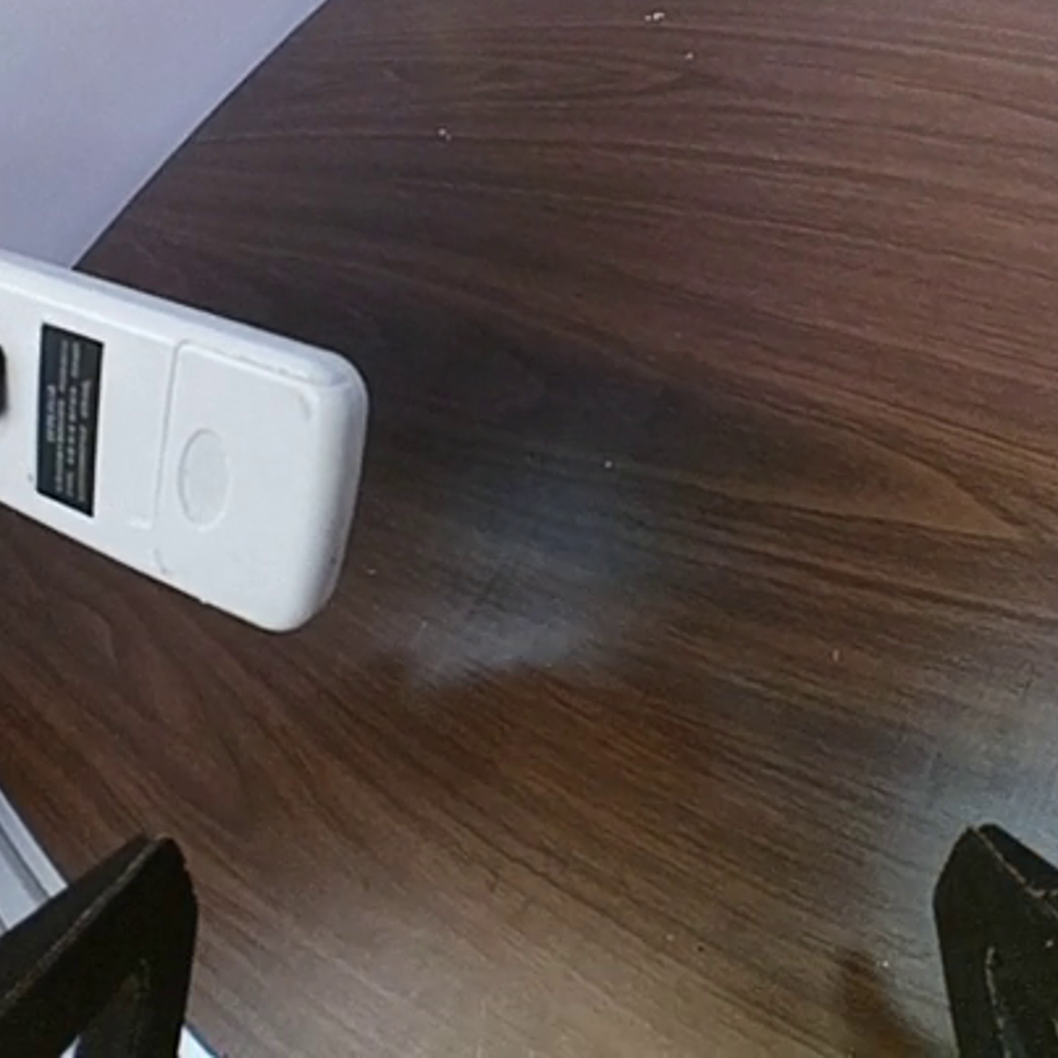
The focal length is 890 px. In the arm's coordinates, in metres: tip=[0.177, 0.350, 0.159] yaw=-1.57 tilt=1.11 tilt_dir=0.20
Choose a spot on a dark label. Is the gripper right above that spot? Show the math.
Dark label: at (72, 360)
Where the gripper would land: (789, 948)
Gap right in the image ≈ -0.090 m
Gap up in the image ≈ 0.093 m
Image right, in the arm's axes = (cos(yaw), sin(yaw)) = (cos(-1.57), sin(-1.57)) = (0.001, -1.000)
Image up, in the arm's axes = (-sin(yaw), cos(yaw)) = (1.000, 0.001)
Move = gap right × image right + gap up × image up = -0.090 × (0.001, -1.000) + 0.093 × (1.000, 0.001) = (0.093, 0.090) m
Target = tip + move = (0.177, 0.350) + (0.093, 0.090) = (0.270, 0.440) m
Distance to move = √(0.093² + 0.090²) = 0.129 m
Lined up (within 0.02 m)? 0.129 ≥ 0.02, so no
